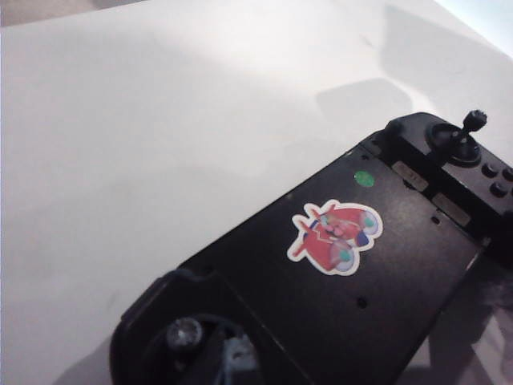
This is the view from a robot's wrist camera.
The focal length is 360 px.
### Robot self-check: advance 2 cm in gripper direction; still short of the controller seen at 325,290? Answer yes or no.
yes

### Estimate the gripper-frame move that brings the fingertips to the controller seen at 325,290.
right 3.3 cm / down 2.1 cm / forward 4.0 cm

